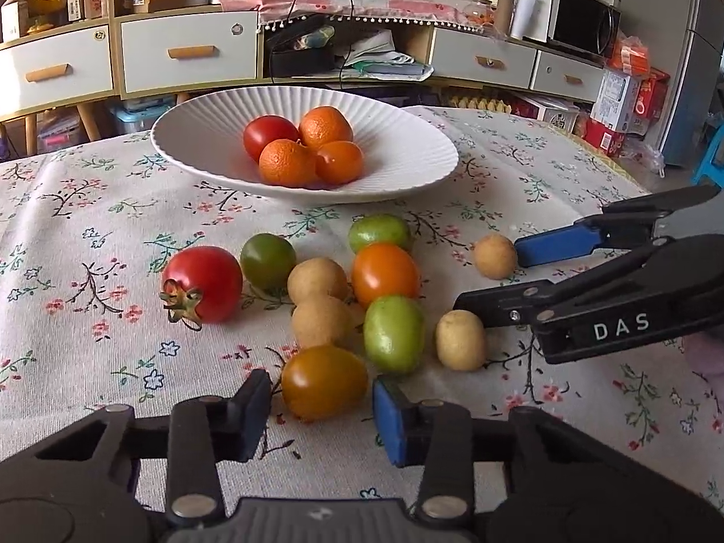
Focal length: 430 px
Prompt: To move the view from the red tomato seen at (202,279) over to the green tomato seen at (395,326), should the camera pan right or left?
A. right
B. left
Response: A

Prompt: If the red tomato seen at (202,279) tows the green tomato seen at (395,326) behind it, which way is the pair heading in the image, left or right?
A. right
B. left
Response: B

